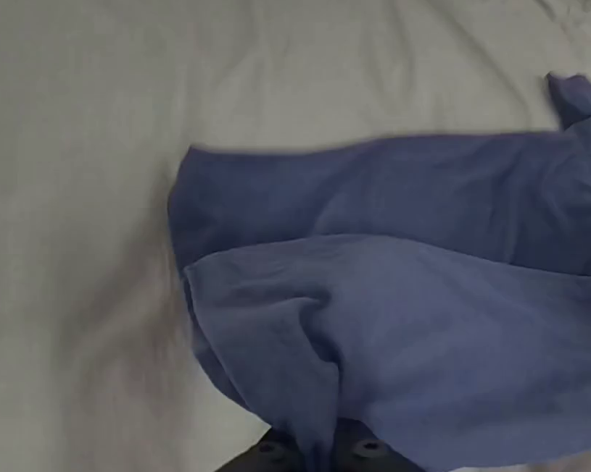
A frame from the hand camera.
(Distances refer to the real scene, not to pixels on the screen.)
The distance separating pixel (x=51, y=259) and pixel (x=364, y=111) is roughly 28.3 centimetres.
Measured point to point, pixel (x=176, y=190) and pixel (x=498, y=53) are 46.1 centimetres apart.
The distance from the camera to pixel (x=523, y=64) is 48.7 centimetres.
Pixel (x=364, y=111) has a depth from the camera of 36.0 centimetres.
Measured from the camera, pixel (x=249, y=422) is 22.7 centimetres away.
The actual distance between pixel (x=493, y=195) and pixel (x=523, y=64) is close to 28.9 centimetres.
Pixel (x=51, y=259) lies at roughly 24.8 centimetres from the camera.
